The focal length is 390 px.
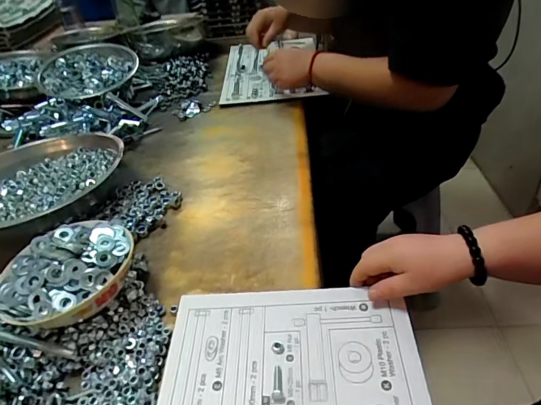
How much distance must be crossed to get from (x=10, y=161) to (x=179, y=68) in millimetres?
470

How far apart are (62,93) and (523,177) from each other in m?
1.666

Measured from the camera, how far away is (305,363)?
1.213ft

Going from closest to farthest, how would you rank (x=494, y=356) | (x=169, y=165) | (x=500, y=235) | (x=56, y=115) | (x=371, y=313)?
(x=500, y=235) < (x=371, y=313) < (x=169, y=165) < (x=56, y=115) < (x=494, y=356)

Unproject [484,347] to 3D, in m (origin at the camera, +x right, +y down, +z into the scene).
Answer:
(0.635, 0.431, 1.162)

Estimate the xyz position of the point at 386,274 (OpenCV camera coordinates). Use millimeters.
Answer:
(119, 74, 400)

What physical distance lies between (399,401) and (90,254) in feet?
1.106

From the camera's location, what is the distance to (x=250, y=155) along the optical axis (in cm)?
67.7

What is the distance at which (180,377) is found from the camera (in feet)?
1.236

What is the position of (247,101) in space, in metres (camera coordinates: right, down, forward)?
(-0.052, -0.223, 0.856)

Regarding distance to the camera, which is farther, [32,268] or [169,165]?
[169,165]

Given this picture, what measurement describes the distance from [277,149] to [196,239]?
231 millimetres

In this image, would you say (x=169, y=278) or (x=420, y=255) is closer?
(x=420, y=255)

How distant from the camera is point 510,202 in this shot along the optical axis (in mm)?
1684

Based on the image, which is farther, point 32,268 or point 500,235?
point 32,268

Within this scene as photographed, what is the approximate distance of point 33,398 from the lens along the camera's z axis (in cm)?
37.7

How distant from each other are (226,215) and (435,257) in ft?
0.981

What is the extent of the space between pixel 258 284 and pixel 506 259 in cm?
25.7

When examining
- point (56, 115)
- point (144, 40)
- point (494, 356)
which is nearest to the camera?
point (56, 115)

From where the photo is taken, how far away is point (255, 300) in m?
0.426

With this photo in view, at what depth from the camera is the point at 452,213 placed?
1670 millimetres

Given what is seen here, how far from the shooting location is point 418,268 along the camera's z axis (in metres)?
0.370

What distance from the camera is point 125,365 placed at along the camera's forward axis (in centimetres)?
38.6
